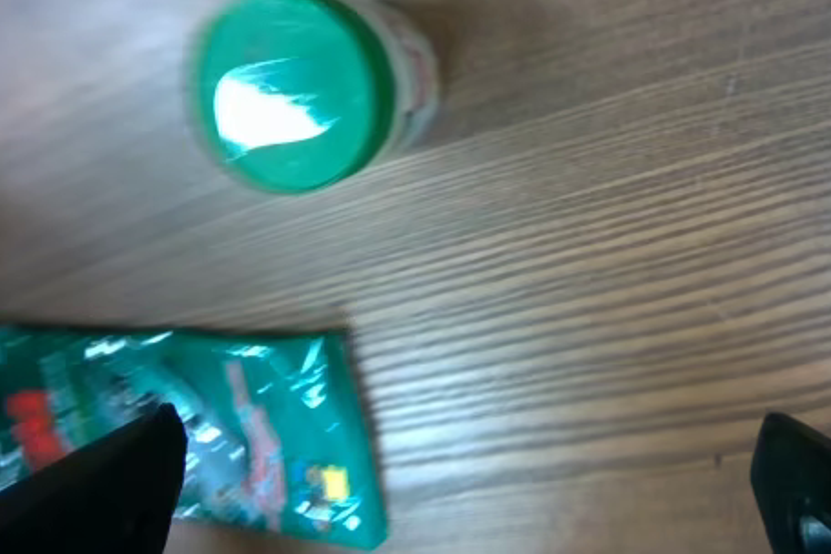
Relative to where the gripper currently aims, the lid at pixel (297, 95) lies 0.056 metres to the left and 0.030 metres up.
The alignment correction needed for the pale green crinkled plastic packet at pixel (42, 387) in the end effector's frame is 0.262 metres to the left and 0.169 metres down.
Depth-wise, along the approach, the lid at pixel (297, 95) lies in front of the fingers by 0.119 metres.
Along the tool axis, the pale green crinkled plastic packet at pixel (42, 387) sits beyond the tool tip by 0.211 metres.
